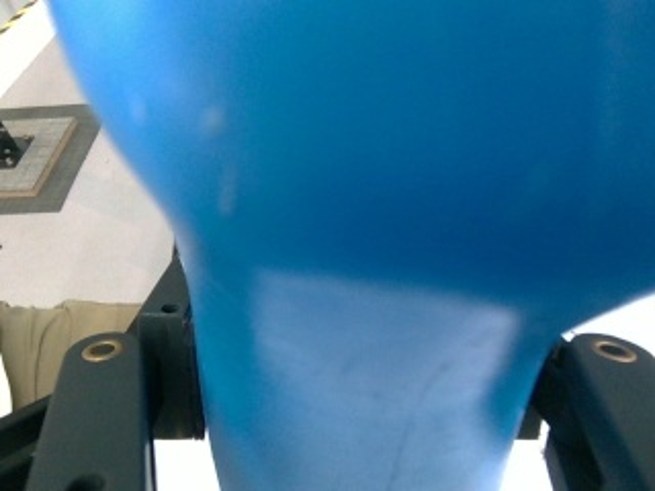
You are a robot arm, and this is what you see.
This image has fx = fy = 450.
Prompt: what is distance of the spot at pixel 89,303 to the camera
[a] 104 centimeters [b] 48 centimeters
Response: [b] 48 centimeters

Prompt: Give me the depth of the spot at pixel 244,344.
[a] 6 centimeters [b] 3 centimeters [c] 14 centimeters
Response: [a] 6 centimeters

Prompt: Tell me the distance from the viewpoint to the spot at pixel 17,219.
[a] 67 centimeters [b] 146 centimeters
Response: [b] 146 centimeters

Prompt: Judging from the image, how far is the spot at pixel 244,344 from the spot at pixel 404,465?
[a] 2 centimeters [b] 4 centimeters [c] 8 centimeters
Response: [b] 4 centimeters

Prompt: what depth is the spot at pixel 244,193 at
[a] 41 centimeters [b] 5 centimeters [c] 20 centimeters [d] 10 centimeters
Response: [b] 5 centimeters

